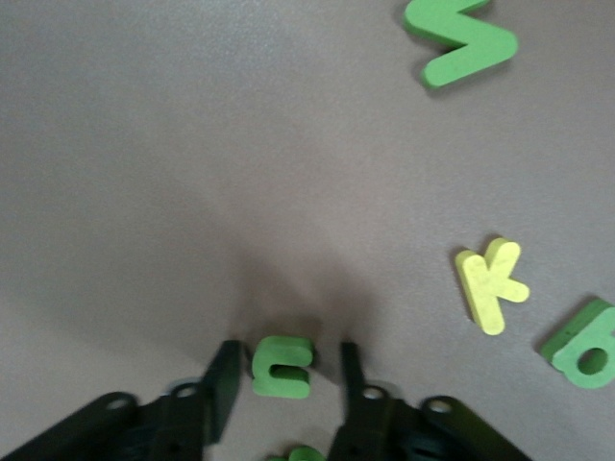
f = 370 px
A straight line from point <98, 428> to the green letter at <282, 366> would be 7.4 cm long.
Of point <98, 428> and the green letter at <282, 366>, the one in front from the camera's view is point <98, 428>.
The Euclidean distance from point <508, 110> to point <383, 373> measures 11.3 cm.
